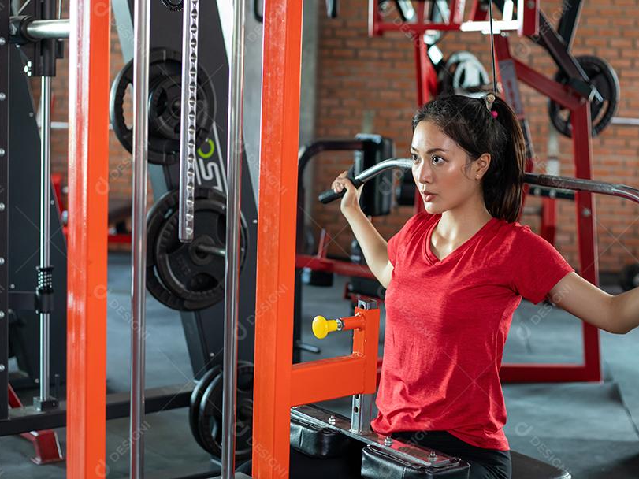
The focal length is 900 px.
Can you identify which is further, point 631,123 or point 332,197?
point 631,123

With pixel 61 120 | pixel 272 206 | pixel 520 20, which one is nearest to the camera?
pixel 272 206

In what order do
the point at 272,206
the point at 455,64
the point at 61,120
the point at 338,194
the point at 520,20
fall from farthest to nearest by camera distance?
the point at 61,120, the point at 455,64, the point at 520,20, the point at 338,194, the point at 272,206

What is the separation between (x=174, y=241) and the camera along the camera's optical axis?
2.84m

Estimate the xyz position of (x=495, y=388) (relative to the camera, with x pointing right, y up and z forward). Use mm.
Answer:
(346, -292, 1769)

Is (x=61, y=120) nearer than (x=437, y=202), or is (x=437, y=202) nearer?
(x=437, y=202)

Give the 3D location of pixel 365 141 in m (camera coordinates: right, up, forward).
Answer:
(0.24, 0.50, 4.61)

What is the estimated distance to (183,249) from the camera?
9.43 ft

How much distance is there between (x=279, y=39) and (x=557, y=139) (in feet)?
21.6

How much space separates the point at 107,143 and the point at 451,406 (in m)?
0.87

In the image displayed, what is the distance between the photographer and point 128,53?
3096 millimetres

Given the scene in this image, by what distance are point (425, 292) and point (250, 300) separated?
151cm

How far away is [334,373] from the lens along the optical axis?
1.71 metres

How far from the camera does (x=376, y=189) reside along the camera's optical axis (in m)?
4.54

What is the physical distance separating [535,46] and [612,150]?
117 centimetres

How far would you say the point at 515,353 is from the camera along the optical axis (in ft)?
16.9

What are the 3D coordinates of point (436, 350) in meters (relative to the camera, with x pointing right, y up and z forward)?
(0.23, -0.22, 1.76)

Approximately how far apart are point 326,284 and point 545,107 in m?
4.14

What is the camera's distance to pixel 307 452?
1796 mm

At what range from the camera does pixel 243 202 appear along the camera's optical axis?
318 centimetres

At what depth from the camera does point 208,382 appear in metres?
2.97

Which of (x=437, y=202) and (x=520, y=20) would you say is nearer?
(x=437, y=202)

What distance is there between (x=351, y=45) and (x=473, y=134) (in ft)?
22.6
